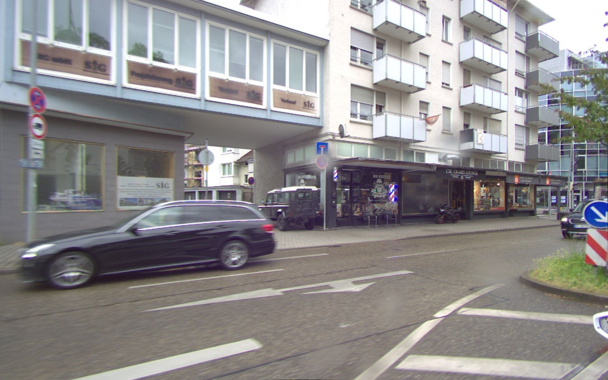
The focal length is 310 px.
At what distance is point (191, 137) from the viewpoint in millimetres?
20048

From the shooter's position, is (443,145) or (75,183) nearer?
(75,183)

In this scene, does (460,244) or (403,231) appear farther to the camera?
(403,231)

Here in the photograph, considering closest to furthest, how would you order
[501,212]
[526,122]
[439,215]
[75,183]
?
1. [75,183]
2. [439,215]
3. [501,212]
4. [526,122]

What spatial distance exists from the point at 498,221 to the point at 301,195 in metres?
13.3

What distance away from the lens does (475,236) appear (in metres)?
12.2

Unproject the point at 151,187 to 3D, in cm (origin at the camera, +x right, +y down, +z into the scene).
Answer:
(-638, -18, 1282)

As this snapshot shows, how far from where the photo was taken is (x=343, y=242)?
1076cm

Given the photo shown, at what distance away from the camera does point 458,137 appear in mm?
20489

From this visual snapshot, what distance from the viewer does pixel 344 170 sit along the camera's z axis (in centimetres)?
1669

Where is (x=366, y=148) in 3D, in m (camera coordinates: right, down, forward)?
(3.20, -2.22, 16.61)

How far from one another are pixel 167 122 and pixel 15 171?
5302mm

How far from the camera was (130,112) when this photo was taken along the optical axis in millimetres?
12263

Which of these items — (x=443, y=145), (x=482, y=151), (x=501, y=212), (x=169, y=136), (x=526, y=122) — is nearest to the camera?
(x=169, y=136)

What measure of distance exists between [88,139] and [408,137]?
588 inches

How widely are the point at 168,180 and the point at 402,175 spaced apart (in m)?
12.5

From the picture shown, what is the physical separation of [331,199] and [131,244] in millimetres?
10330

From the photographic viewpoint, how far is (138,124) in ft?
39.8

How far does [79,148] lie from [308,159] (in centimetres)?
1006

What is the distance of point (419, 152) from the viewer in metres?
18.9

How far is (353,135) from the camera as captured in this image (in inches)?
629

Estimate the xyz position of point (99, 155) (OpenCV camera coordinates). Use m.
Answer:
(-7.68, -1.31, 11.57)

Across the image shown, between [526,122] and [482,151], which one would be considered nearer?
[482,151]
